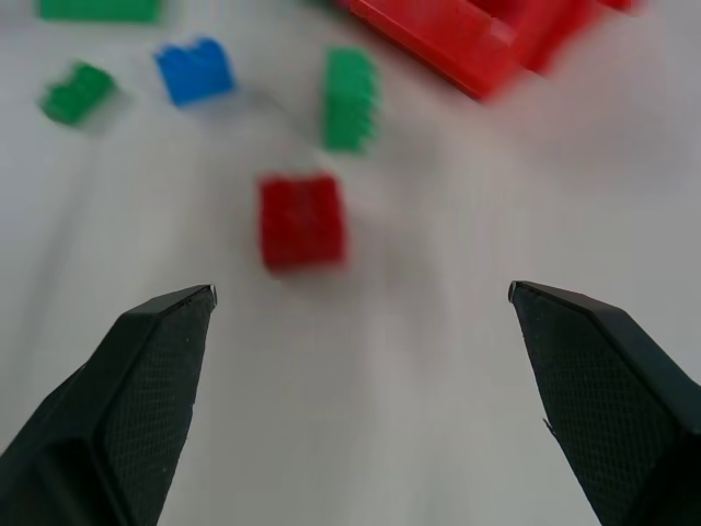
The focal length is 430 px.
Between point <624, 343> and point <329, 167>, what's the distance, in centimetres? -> 16.1
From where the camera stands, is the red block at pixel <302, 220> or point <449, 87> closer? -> red block at pixel <302, 220>
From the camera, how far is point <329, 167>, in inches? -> 8.2
